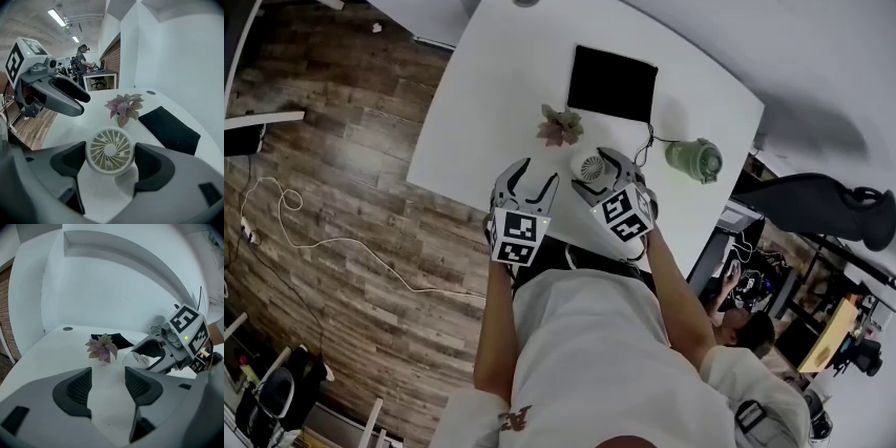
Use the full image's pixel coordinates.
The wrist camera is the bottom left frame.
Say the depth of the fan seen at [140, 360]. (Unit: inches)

Roughly 6.6in.

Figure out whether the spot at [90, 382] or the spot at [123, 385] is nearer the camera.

It's the spot at [90, 382].

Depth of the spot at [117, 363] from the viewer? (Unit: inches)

Depth: 8.8in.

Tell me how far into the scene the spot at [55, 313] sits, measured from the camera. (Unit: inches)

16.9in, roughly.

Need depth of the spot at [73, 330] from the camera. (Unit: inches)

I'd estimate 15.5in.

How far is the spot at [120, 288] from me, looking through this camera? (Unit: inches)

Around 19.6in.

